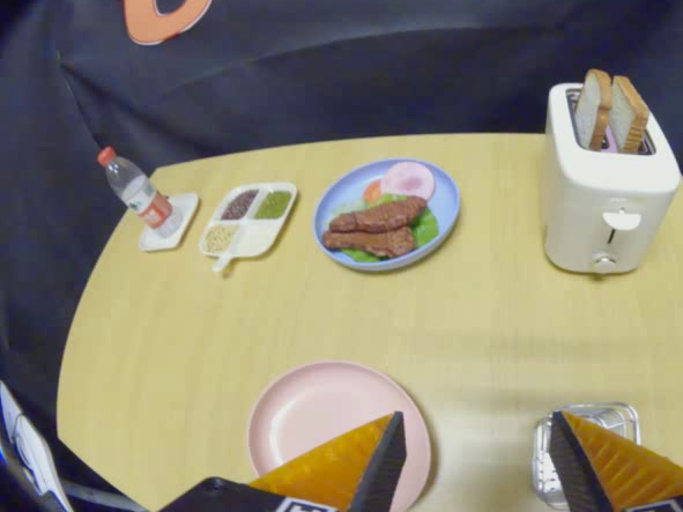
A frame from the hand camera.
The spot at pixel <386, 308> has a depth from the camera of 0.44 metres.
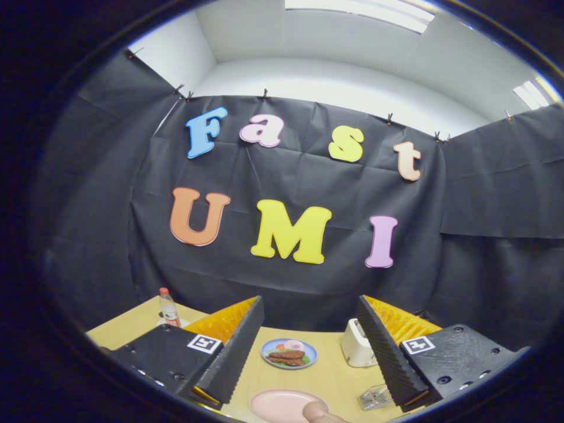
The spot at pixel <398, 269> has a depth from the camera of 0.81 metres.
